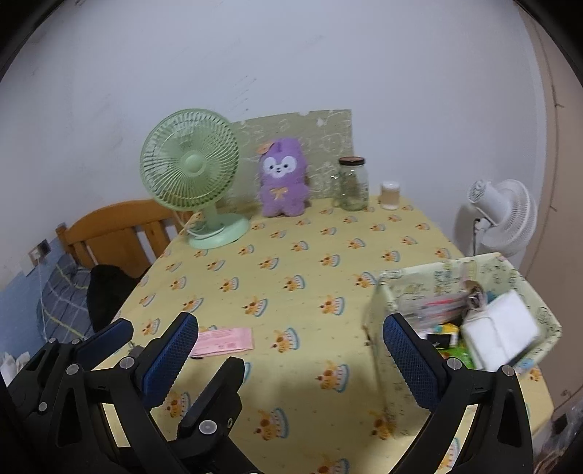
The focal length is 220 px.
### Is it point 388,267 or point 431,189 that's farther from the camera? Tell me briefly.
It would be point 431,189.

### Estimate, in the real 3D scene, the distance from point 431,189 to point 182,97. Tell me briefly.
approx 35 in

### Compute the depth of point 266,323 in camera coordinates. Tell me briefly.
Roughly 12 in.

### Say which is nearer to the lens: point 322,386 or point 166,310. Tell me briefly.
Point 322,386 is the nearer one.

### Judging by depth only, is point 443,362 nearer to the viewer than point 182,97? True or false?
true

### What's the distance between point 266,323 and point 322,386? Tell me briefly.
roughly 5 in

### What's the as-the-crow-flies distance from point 166,310 to point 388,267? Tell me briefly.
Looks like 16 in.

